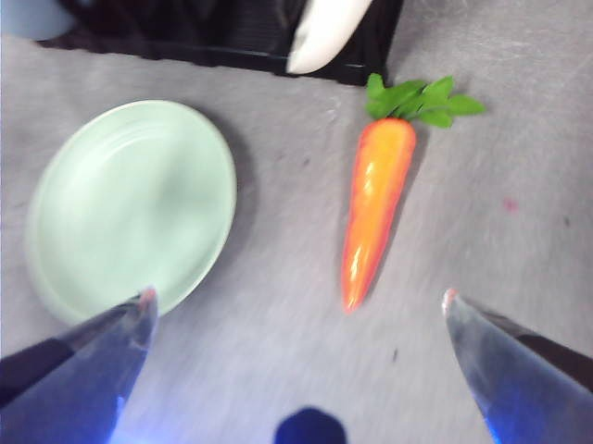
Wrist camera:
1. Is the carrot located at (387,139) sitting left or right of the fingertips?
Right.
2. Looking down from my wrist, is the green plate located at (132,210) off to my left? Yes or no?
Yes.
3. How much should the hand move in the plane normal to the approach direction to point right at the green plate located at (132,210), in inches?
6.2 inches to the left, then 2.3 inches down.
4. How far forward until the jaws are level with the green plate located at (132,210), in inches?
Roughly 9.8 inches.
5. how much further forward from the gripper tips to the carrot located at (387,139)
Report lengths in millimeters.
Roughly 184 millimeters.
